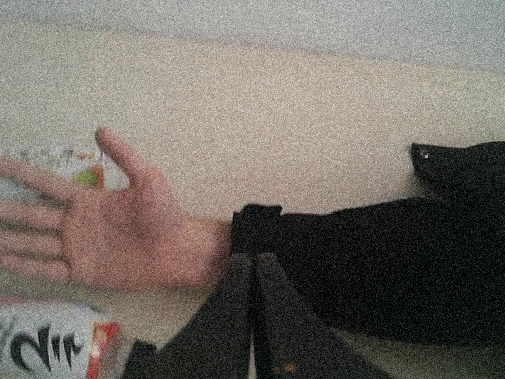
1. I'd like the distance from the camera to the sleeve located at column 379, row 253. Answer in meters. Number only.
0.333
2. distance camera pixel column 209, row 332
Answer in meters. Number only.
0.075
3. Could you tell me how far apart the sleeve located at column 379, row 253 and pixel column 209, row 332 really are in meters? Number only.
0.285
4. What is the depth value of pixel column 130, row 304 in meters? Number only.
0.366
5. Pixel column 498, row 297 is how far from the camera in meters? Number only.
0.332
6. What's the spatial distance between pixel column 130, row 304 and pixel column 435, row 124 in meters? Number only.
0.440
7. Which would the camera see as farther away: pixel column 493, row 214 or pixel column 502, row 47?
pixel column 502, row 47
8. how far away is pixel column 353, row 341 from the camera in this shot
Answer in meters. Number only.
0.380
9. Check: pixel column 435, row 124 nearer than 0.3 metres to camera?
No
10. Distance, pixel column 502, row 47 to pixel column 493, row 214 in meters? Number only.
0.336
